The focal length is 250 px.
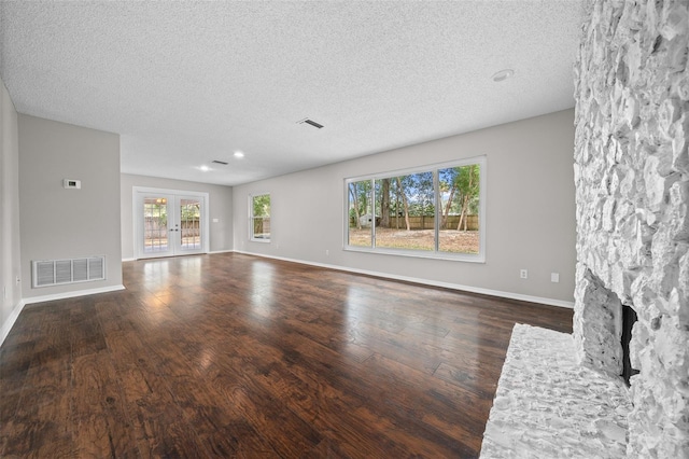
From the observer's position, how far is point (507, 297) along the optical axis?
336 cm

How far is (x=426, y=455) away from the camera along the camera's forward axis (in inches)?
42.8

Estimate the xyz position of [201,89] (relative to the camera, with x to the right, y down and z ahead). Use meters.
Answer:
(-1.47, -1.44, 2.54)

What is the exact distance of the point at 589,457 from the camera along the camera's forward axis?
3.56 feet

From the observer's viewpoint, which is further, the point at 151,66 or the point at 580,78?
the point at 151,66

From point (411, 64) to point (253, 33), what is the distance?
4.21 ft

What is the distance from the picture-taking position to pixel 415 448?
3.67ft

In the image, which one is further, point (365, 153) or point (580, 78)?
point (365, 153)

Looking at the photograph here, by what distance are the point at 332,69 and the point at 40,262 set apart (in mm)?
4391

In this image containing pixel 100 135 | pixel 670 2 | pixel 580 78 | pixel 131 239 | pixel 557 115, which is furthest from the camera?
pixel 131 239

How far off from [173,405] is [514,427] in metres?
1.82

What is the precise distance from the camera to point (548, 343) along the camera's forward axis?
82.5 inches

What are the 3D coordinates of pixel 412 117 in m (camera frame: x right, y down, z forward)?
(0.89, -1.45, 3.20)

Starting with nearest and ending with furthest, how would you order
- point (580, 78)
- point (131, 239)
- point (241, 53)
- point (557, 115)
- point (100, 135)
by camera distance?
point (580, 78) < point (241, 53) < point (557, 115) < point (100, 135) < point (131, 239)

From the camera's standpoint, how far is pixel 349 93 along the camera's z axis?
8.53 ft

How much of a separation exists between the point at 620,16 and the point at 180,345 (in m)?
3.23

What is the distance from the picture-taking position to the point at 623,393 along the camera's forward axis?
1475 millimetres

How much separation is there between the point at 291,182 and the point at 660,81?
638cm

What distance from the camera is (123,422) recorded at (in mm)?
1254

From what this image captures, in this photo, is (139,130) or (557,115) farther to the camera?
(139,130)

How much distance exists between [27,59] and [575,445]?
4.53m

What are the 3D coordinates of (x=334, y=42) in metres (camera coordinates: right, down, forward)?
(-0.08, -1.42, 1.87)

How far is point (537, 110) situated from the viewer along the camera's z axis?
297 centimetres
